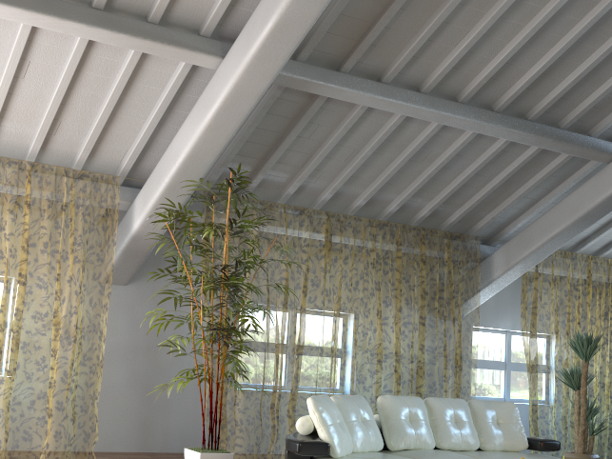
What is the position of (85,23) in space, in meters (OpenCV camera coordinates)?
(-1.55, -1.45, 5.86)

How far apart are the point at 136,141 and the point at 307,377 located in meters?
6.62

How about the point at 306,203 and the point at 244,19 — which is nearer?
the point at 244,19

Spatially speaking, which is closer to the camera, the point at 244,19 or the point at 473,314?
the point at 244,19

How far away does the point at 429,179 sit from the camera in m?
8.87

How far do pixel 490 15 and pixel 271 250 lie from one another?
695 centimetres

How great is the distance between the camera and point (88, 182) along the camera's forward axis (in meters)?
13.2

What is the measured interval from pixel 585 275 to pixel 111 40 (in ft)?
42.3

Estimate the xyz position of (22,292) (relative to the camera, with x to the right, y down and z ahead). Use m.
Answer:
(-6.46, 1.44, 18.81)

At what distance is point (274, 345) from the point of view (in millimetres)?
13172

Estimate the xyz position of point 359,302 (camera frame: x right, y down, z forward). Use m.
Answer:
(0.84, 1.16, 13.53)

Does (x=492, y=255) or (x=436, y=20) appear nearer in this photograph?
(x=436, y=20)

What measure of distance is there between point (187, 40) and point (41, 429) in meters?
8.18

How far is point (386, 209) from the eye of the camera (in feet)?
30.1

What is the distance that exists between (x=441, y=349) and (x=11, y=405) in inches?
276

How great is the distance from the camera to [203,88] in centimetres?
703

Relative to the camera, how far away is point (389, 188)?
8870 mm

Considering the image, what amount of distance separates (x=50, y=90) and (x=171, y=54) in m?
1.16

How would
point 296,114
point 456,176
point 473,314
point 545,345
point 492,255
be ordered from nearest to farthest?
point 296,114 < point 456,176 < point 492,255 < point 473,314 < point 545,345

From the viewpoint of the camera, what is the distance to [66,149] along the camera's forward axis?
290 inches

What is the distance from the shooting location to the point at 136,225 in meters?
7.57

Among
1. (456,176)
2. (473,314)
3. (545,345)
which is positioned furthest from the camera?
(545,345)

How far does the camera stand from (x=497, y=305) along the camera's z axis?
1105 centimetres
